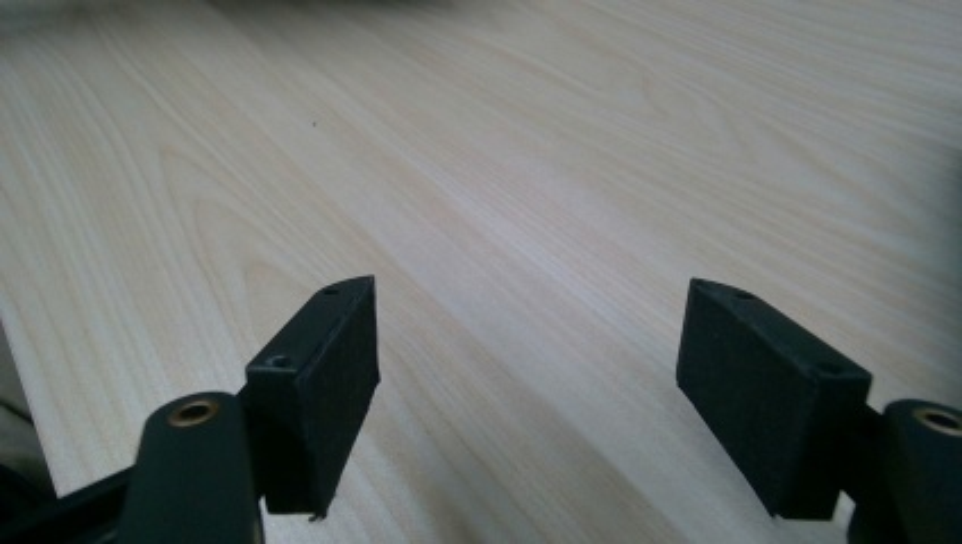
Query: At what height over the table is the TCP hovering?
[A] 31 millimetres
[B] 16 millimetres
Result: [A]
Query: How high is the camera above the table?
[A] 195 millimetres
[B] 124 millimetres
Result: [B]
